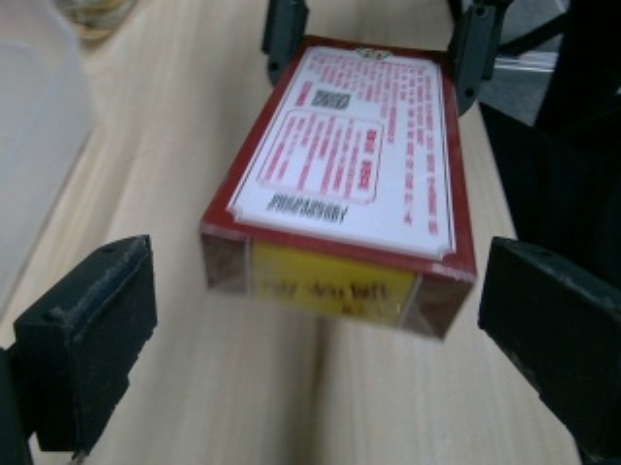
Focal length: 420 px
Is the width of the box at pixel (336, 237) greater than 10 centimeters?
nope
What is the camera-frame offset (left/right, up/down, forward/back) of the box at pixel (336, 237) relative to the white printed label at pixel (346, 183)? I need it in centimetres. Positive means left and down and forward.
(0.4, 1.4, -1.3)
